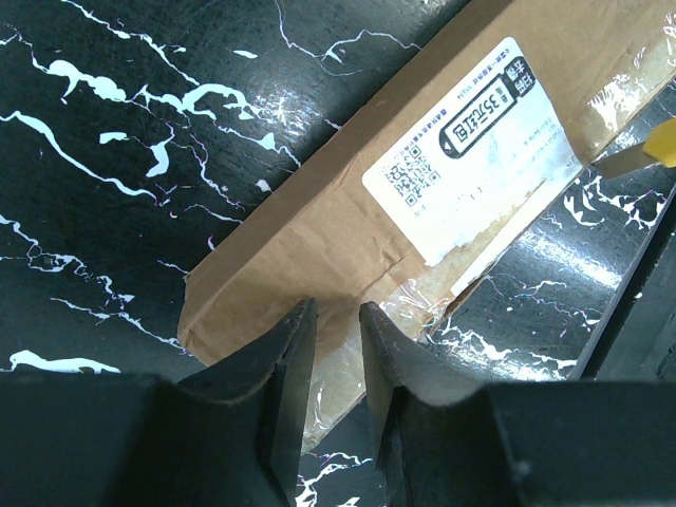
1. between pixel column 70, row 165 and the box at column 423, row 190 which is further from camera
Pixel column 70, row 165.
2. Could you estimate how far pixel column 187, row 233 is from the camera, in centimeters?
Approximately 20 cm.
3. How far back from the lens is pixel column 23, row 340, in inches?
Approximately 7 in.
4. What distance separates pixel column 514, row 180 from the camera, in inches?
Approximately 6 in.
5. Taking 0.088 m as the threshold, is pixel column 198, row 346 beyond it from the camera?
Yes.
